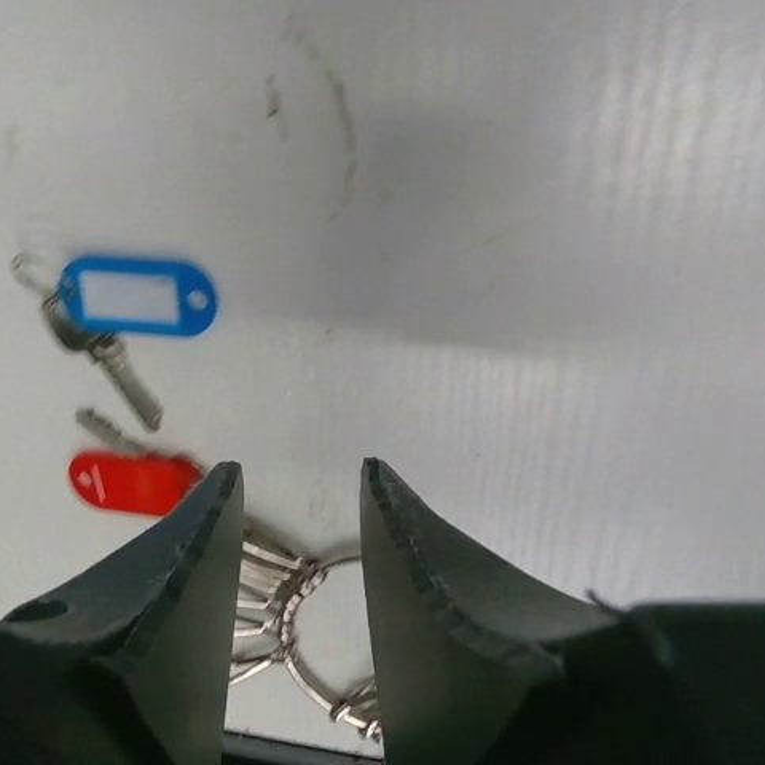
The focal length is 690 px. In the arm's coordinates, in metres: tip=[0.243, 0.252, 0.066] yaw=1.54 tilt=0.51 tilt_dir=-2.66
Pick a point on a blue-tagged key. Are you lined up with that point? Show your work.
Blue-tagged key: pixel (142, 295)
Going straight down, the gripper lands at: (351, 373)
Offset right in the picture ≈ -0.063 m
Offset up in the picture ≈ 0.018 m
Picture right, in the arm's axes = (cos(yaw), sin(yaw)) = (cos(1.54), sin(1.54)) = (0.031, 1.000)
Picture up, in the arm's axes = (-sin(yaw), cos(yaw)) = (-1.000, 0.031)
Move = offset right × picture right + offset up × picture up = -0.063 × (0.031, 1.000) + 0.018 × (-1.000, 0.031) = (-0.020, -0.062) m
New position = tip + move = (0.243, 0.252) + (-0.020, -0.062) = (0.223, 0.190) m
Length of the move = √((-0.020)² + (-0.062)²) = 0.065 m
Lined up (within 0.02 m)? 0.065 ≥ 0.02, so no
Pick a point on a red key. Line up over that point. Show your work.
Red key: pixel (142, 485)
Going straight down, the gripper lands at: (351, 373)
Offset right in the picture ≈ -0.069 m
Offset up in the picture ≈ -0.047 m
Picture right, in the arm's axes = (cos(yaw), sin(yaw)) = (cos(1.54), sin(1.54)) = (0.031, 1.000)
Picture up, in the arm's axes = (-sin(yaw), cos(yaw)) = (-1.000, 0.031)
Move = offset right × picture right + offset up × picture up = -0.069 × (0.031, 1.000) + (-0.047) × (-1.000, 0.031) = (0.045, -0.070) m
New position = tip + move = (0.243, 0.252) + (0.045, -0.070) = (0.288, 0.182) m
Length of the move = √(0.045² + (-0.070)²) = 0.083 m
Already lined up (within 0.02 m)? 0.083 ≥ 0.02, so no
